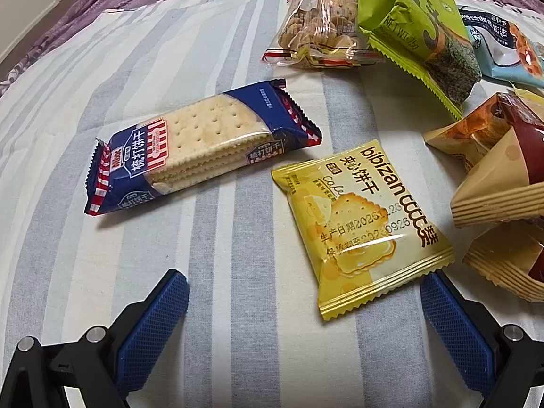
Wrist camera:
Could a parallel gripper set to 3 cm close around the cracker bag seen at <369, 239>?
no
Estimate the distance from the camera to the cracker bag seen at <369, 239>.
10.6 cm
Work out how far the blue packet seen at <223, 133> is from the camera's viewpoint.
13.1 cm
